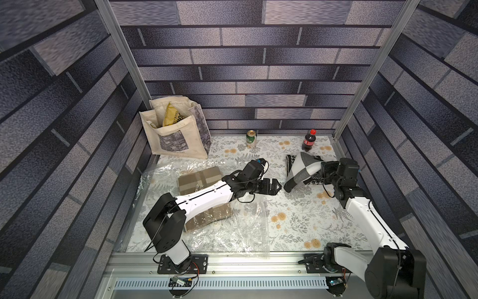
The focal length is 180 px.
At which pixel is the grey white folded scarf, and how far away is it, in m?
(305, 166), 0.894 m
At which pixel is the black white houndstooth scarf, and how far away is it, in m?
(316, 180), 0.985 m
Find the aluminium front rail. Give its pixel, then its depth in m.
(252, 265), 0.777 m
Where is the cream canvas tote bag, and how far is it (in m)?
(190, 137), 1.011 m
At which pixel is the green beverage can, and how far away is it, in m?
(251, 135), 1.085 m
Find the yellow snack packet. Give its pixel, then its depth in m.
(172, 116), 0.996 m
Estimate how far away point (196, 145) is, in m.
1.041
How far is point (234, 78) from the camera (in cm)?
96.9
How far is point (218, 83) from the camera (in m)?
0.985
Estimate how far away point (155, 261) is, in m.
0.740
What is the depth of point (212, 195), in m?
0.538
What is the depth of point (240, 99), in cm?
107.1
